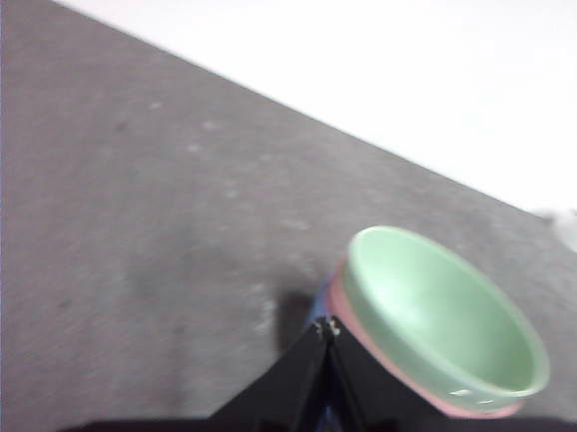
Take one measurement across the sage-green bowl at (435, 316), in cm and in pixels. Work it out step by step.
Actual size: about 13.6 cm
Edge pixels: (353, 238), (522, 399)
Size in the image = sqrt((522 - 353)^2 + (399 - 238)^2) = 233 px
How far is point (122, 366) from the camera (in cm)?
27.7
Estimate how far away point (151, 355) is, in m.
0.293
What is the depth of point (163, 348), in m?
0.301
